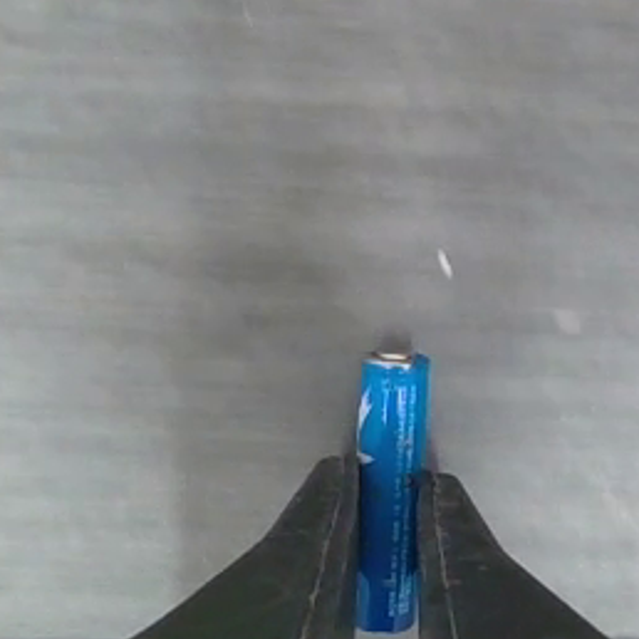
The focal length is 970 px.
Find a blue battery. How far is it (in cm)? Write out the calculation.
Position in the image: (392, 409)
Edge pixels: (383, 632), (395, 353)
Size in pixels = sqrt((395 - 383)^2 + (632 - 353)^2) = 279 px
Real size ≈ 4.1 cm
Distance = focal length * real size / size in pixels = 970 * 4.1 / 279 = 14.3 cm
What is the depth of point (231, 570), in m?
0.100
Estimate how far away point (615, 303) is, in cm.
15.1
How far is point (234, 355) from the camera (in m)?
0.150
